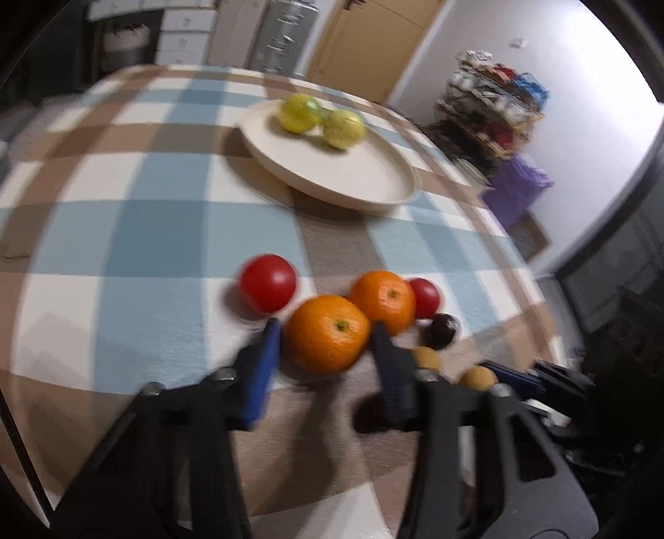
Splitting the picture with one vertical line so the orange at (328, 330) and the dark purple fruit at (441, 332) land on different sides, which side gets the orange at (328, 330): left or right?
Left.
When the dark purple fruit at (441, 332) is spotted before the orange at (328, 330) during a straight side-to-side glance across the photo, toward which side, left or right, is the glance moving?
Left.
